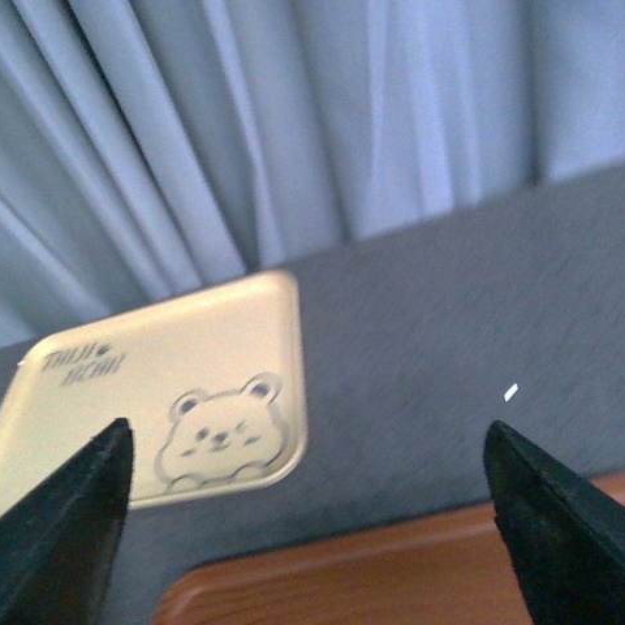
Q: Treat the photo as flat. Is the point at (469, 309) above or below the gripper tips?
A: above
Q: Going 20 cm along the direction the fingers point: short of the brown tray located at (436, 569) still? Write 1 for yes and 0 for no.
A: 0
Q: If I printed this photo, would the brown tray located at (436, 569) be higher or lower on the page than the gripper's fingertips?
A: lower
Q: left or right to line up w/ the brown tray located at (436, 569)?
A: right
